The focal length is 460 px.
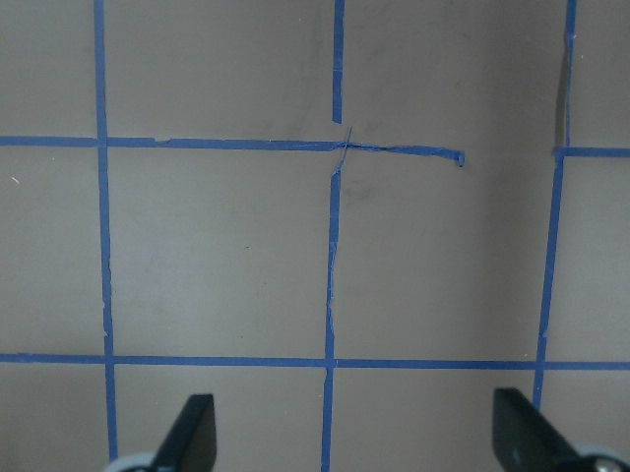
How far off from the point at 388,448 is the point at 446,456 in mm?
69

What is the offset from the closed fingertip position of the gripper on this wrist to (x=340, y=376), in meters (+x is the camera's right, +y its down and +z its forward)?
(0.015, 0.099, 0.356)

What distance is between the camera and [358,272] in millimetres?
500

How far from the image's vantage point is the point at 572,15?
1.527 feet

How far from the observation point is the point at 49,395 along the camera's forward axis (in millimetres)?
515

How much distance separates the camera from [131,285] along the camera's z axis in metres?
0.50

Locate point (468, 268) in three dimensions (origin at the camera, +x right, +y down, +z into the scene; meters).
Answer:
(0.166, 0.034, 0.501)

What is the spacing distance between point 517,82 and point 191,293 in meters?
0.41

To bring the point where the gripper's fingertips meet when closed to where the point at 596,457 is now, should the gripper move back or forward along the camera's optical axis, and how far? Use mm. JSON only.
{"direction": "back", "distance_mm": 55}

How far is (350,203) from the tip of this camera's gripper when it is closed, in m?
0.34

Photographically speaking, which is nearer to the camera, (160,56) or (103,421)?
(160,56)

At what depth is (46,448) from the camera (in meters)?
0.52

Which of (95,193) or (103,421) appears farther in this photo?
(103,421)

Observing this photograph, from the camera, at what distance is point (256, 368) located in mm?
514

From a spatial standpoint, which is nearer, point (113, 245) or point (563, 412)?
point (113, 245)

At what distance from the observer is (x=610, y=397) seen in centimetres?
52.4

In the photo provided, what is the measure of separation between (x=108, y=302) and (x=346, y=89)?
1.130ft

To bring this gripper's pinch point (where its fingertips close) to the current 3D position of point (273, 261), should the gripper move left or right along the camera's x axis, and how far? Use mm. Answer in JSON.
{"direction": "left", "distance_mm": 59}

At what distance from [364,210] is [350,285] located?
3.29 inches

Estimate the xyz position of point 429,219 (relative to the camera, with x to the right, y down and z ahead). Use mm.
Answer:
(122, -19, 493)

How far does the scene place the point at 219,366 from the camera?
0.51 m

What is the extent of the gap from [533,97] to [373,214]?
0.21m

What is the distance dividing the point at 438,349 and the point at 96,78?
46.7cm

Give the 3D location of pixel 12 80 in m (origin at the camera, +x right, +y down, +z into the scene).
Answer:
(-0.313, -0.162, 0.467)

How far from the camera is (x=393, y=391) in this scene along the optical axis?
1.705ft
